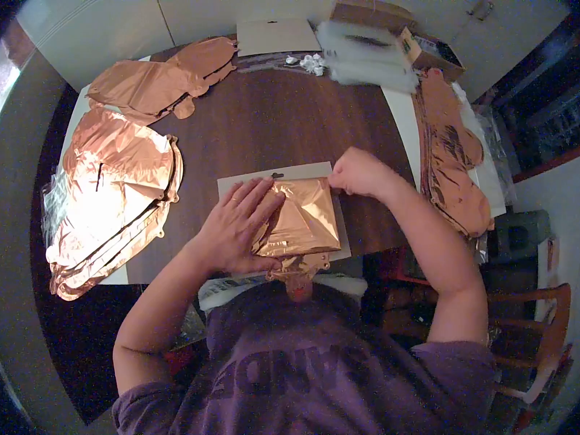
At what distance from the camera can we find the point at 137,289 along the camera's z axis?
312 millimetres

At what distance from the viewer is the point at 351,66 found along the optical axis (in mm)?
394

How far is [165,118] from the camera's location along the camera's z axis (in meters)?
0.367

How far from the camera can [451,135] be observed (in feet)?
1.337

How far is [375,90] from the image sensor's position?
1.339ft

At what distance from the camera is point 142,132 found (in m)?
0.353

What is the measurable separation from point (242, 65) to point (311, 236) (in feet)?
1.282

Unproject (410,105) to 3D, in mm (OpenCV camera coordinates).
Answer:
(272, -251, 404)

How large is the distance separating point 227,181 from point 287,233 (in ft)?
0.415

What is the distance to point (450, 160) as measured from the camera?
1.295 ft

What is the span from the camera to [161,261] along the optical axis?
1.069 ft

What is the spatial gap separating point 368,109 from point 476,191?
0.333 metres

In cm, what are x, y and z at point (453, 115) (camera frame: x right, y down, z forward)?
(42.5, -26.2, 41.7)

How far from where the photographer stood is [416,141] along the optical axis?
15.49 inches

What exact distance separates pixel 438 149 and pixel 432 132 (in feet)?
0.136

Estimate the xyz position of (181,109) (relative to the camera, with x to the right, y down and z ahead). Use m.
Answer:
(-0.220, -0.214, 0.370)
